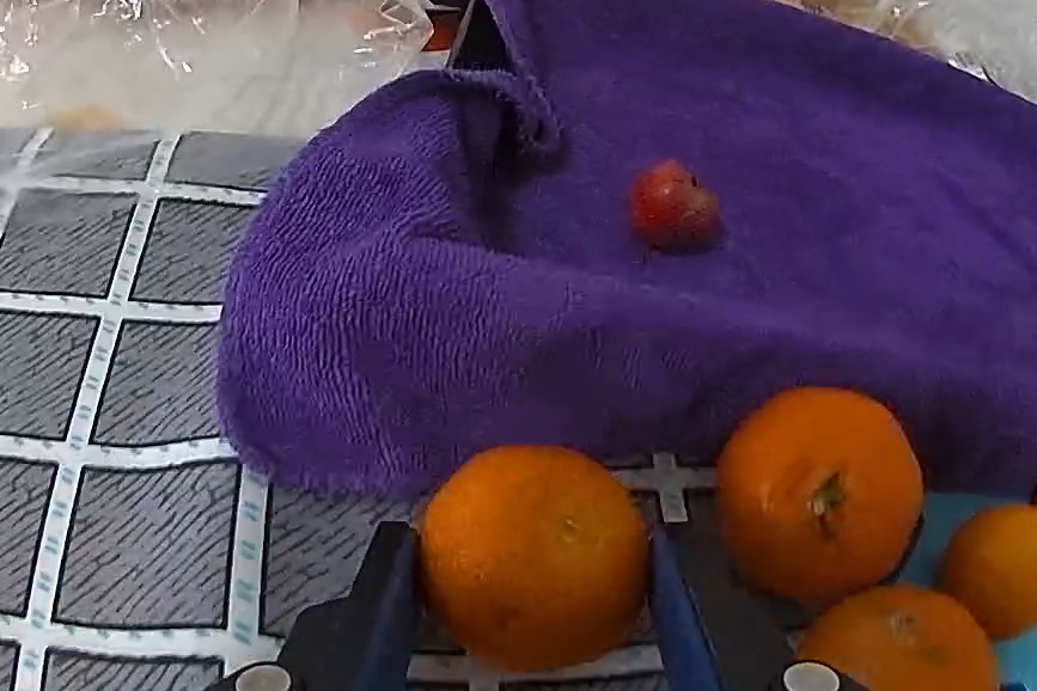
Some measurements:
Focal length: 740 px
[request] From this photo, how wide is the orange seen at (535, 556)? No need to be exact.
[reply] 35 mm.
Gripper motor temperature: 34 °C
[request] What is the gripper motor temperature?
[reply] 34 °C
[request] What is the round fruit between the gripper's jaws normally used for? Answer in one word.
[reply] Eating
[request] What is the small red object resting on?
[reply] The small red object is on the purple cloth.
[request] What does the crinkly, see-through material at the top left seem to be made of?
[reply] Clear plastic
